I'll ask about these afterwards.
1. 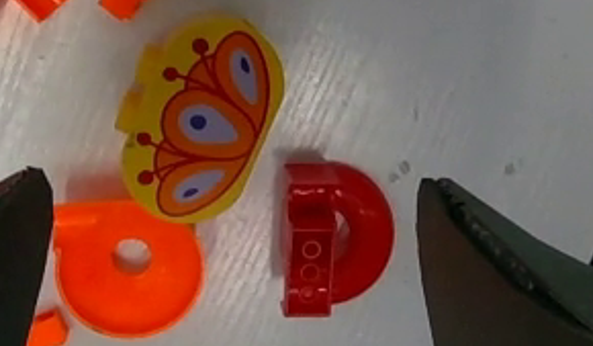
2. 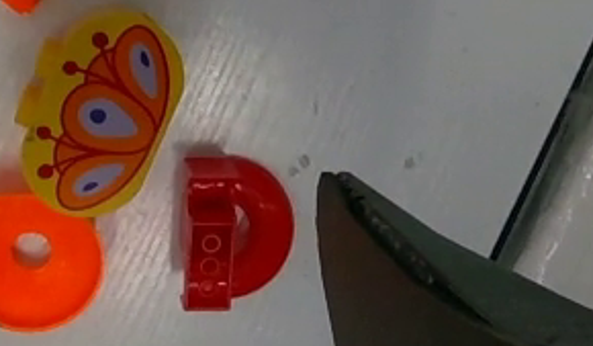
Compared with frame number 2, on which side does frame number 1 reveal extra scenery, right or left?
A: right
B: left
B: left

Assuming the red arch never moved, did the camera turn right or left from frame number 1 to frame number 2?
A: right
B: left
A: right

